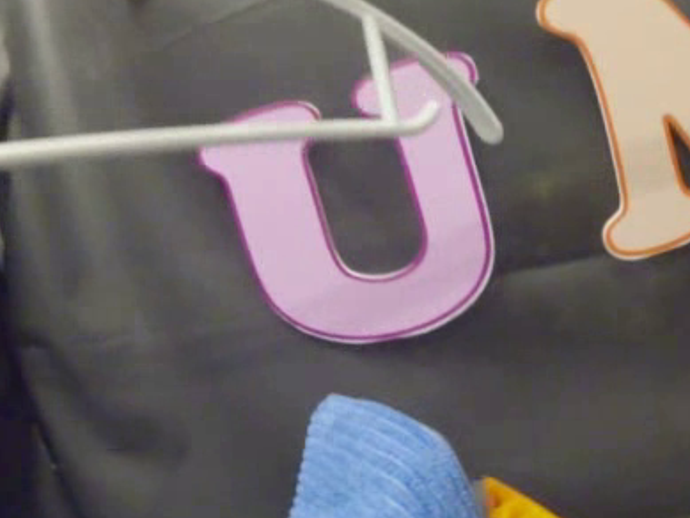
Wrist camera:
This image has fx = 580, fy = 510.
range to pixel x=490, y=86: 20 in
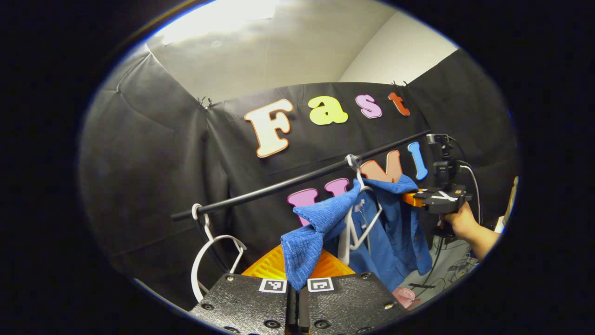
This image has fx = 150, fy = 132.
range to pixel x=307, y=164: 27 in
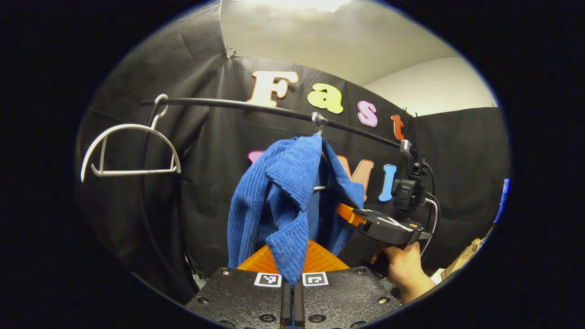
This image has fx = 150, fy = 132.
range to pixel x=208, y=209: 23 in
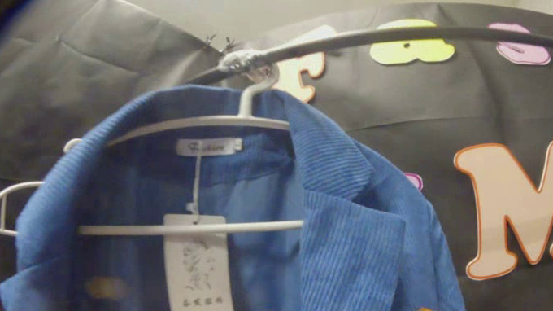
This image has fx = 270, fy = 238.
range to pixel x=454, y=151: 18 in
